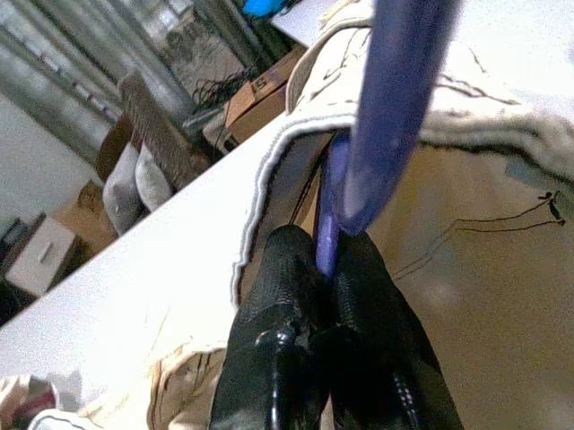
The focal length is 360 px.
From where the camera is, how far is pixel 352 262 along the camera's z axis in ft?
0.238

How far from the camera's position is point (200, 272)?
435 millimetres

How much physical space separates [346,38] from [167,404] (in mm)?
285

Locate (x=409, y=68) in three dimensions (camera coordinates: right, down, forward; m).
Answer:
(0.020, -0.023, 0.059)

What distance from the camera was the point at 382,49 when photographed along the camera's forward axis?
0.196 feet

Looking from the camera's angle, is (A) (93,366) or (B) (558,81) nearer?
(B) (558,81)

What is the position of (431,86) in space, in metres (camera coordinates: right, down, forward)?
(0.024, -0.021, 0.061)

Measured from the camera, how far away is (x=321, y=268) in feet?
0.245

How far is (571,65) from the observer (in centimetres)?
27.8

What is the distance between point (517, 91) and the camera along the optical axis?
295mm

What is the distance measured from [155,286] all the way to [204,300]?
129 mm

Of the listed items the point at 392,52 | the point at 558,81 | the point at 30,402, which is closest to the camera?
the point at 392,52

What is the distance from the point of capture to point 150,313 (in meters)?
0.445

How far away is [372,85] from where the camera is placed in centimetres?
6.4

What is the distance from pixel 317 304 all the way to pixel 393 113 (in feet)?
0.122

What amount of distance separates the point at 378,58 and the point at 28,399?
498 mm

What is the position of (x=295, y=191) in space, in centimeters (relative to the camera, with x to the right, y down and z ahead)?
(0.2, -0.5, 8.8)

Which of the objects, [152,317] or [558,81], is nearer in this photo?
[558,81]

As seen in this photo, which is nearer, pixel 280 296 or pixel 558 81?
pixel 280 296

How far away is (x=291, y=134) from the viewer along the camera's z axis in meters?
0.071

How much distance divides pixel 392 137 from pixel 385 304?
30mm

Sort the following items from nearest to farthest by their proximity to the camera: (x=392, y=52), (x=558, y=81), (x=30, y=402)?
(x=392, y=52)
(x=558, y=81)
(x=30, y=402)
